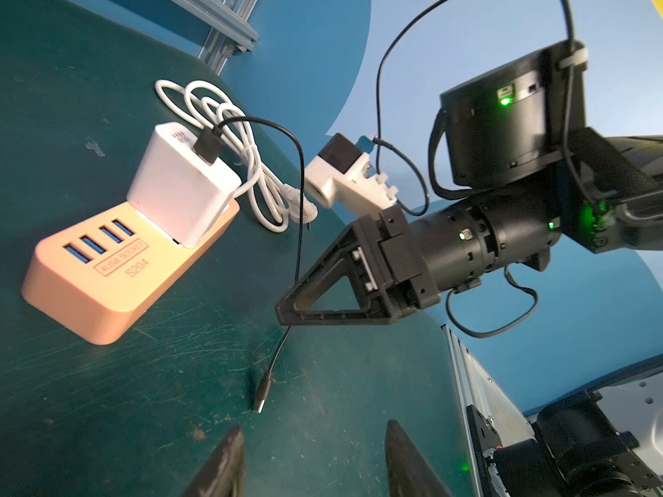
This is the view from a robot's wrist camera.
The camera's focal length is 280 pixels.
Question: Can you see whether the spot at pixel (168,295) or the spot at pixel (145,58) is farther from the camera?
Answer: The spot at pixel (145,58)

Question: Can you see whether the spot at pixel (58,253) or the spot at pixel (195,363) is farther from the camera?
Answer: The spot at pixel (195,363)

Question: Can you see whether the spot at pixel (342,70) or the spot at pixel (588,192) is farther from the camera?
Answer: The spot at pixel (342,70)

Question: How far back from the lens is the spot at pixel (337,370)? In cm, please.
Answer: 25.7 cm

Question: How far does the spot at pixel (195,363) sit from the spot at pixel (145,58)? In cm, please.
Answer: 37.1 cm

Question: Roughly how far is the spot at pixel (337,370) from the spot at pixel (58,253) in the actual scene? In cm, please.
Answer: 21.7 cm

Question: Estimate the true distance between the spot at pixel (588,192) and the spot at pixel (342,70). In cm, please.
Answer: 43.0 cm

